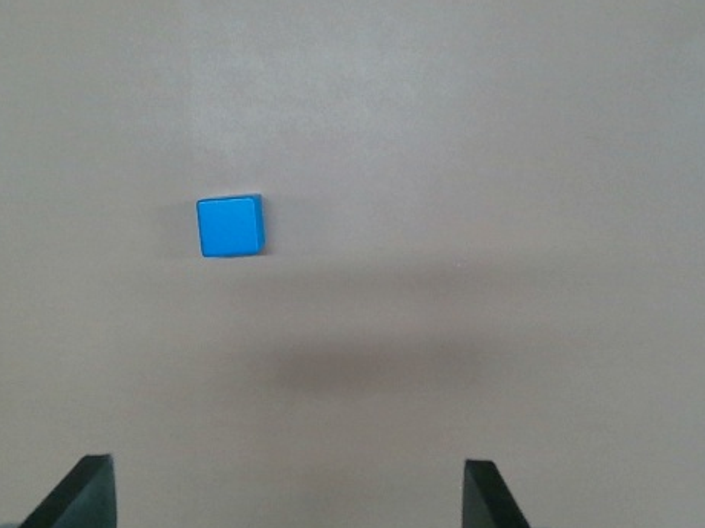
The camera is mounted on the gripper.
[INFO] distance between pixel (413, 259) and pixel (428, 280) (mm): 25
[INFO] pixel (428, 280) distance to camera (mm): 565
[INFO] estimated 3D distance, pixel (512, 280) to pixel (558, 429) (mm): 159
